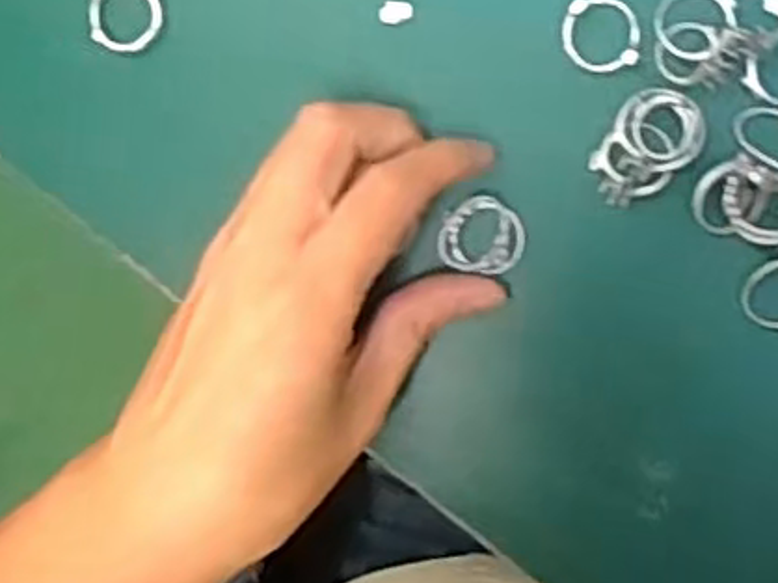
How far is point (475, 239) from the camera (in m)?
0.332
